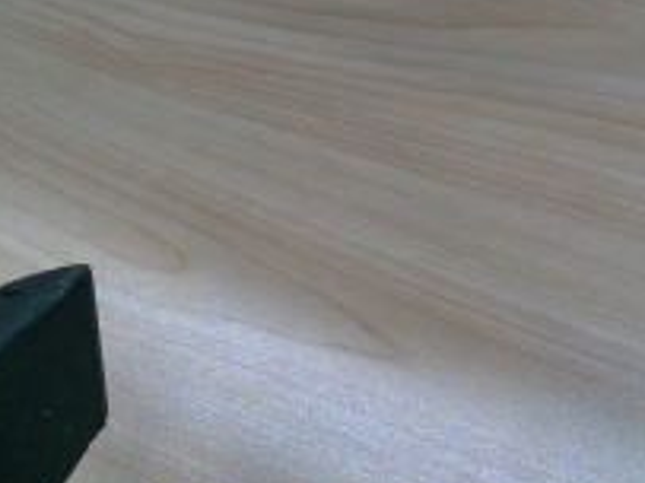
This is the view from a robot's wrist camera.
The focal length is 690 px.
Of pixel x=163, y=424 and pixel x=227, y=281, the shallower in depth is pixel x=163, y=424.
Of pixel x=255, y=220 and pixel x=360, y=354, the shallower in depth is pixel x=360, y=354.
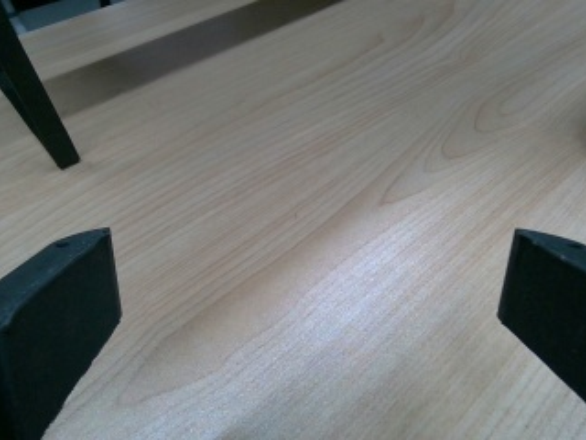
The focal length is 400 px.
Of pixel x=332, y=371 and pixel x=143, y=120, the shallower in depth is pixel x=332, y=371.
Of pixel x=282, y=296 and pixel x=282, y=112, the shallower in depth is pixel x=282, y=296.
